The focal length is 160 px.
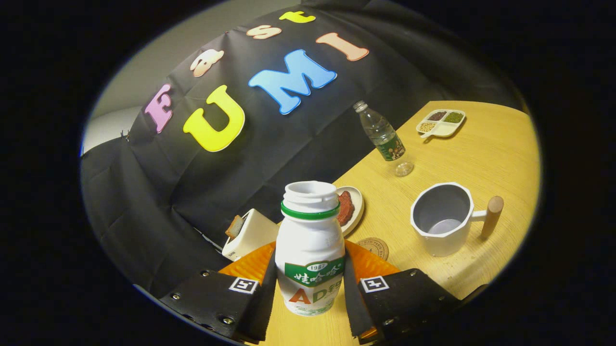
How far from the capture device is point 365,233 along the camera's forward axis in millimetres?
289

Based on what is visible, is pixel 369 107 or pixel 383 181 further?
pixel 369 107

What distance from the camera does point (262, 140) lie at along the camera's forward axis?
24.14 inches

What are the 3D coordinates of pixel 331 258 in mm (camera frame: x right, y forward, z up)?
(13, 94, -62)

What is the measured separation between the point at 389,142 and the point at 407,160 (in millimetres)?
75

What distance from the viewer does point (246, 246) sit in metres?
0.344

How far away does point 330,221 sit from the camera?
97 millimetres

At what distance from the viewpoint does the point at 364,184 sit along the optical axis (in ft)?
1.457

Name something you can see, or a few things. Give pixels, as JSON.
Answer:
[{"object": "tabletop", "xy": [481, 158]}]

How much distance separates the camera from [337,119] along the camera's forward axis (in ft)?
2.029

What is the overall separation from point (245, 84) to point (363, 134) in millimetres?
596

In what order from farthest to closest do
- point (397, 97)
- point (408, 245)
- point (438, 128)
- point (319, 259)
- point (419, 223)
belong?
point (397, 97) → point (438, 128) → point (408, 245) → point (419, 223) → point (319, 259)

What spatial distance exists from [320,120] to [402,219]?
1.748 ft

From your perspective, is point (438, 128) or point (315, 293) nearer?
point (315, 293)

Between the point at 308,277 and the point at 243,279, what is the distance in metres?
0.046

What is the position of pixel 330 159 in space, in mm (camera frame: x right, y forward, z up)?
(78, 663, 97)

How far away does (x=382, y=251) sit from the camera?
0.697 feet

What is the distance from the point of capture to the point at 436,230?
15.8 centimetres
